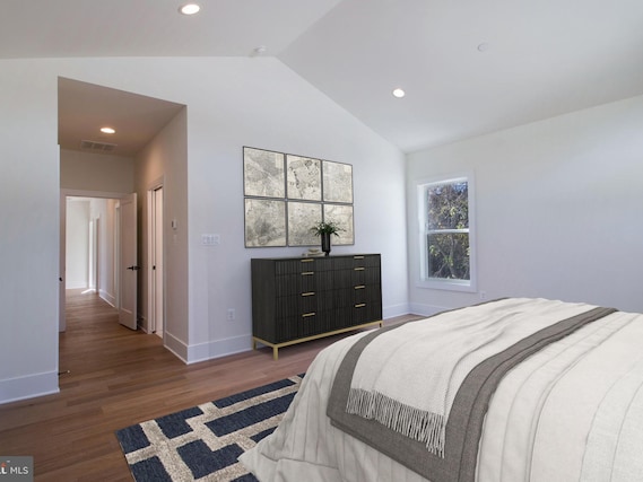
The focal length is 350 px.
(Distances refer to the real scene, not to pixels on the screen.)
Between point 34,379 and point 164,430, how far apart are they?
141 cm

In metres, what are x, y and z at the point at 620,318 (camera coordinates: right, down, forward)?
(1.66, 0.43, 1.97)

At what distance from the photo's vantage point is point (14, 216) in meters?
2.70

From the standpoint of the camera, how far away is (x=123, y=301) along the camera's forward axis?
208 inches

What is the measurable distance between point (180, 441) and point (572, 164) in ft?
15.2

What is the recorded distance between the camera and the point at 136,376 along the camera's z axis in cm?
314

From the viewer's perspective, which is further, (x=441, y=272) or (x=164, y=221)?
(x=441, y=272)

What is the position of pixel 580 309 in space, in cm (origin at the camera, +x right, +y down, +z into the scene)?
(157, 42, 215)

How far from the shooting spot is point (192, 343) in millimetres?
3471

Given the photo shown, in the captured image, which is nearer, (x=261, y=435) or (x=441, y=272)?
(x=261, y=435)

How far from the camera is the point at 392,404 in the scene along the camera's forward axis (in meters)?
1.27

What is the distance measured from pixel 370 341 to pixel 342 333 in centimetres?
306

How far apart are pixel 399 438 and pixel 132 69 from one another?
368 cm

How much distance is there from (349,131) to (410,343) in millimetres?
4007

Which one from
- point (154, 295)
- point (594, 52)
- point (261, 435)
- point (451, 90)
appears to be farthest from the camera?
point (154, 295)

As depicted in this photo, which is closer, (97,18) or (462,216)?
(97,18)

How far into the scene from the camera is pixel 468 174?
4.94 meters

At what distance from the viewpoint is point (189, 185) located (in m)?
3.50

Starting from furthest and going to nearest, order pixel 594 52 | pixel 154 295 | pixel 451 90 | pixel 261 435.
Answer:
1. pixel 154 295
2. pixel 451 90
3. pixel 594 52
4. pixel 261 435

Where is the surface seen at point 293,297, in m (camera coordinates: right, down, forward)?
(-0.30, 0.59, 3.66)

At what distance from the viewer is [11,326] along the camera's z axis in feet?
8.79

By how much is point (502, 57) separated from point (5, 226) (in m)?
4.52

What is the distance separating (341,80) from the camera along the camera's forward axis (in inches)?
167
